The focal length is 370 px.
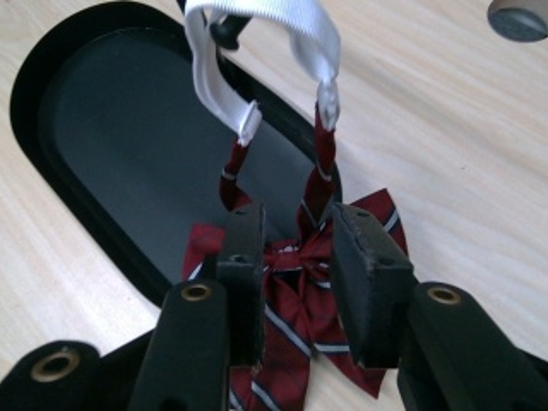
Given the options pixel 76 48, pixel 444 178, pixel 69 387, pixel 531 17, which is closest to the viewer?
pixel 69 387

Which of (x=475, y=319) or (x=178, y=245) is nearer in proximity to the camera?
(x=475, y=319)

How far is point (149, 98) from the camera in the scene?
308mm

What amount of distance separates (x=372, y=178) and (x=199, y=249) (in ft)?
0.420

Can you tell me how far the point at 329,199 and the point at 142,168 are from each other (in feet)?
0.532

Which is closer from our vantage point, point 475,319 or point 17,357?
point 475,319

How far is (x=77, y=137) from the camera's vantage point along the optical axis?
0.307 m

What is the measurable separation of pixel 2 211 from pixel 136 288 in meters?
0.140

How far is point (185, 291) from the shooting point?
70mm

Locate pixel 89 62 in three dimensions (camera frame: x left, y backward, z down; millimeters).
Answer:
(167, -329, -129)

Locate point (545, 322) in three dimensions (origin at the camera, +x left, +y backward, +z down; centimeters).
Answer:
(-15.9, -22.3, 6.9)

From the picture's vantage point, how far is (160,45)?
32.1cm

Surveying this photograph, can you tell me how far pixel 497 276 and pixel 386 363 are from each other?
0.195 m

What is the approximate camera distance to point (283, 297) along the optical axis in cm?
21.2

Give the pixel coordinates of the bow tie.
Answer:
[288, 322]

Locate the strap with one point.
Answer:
[302,26]

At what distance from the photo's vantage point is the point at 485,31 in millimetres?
286

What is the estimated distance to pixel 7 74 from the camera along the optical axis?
13.35 inches

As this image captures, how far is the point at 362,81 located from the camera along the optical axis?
287 mm
